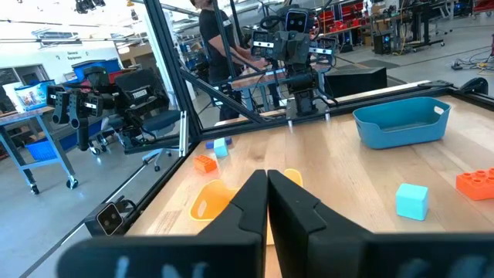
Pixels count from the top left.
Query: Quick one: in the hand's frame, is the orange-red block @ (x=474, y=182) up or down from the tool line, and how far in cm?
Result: down: 10.5
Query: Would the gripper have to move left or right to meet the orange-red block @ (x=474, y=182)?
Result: right
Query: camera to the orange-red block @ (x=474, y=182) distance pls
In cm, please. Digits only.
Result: 30.4
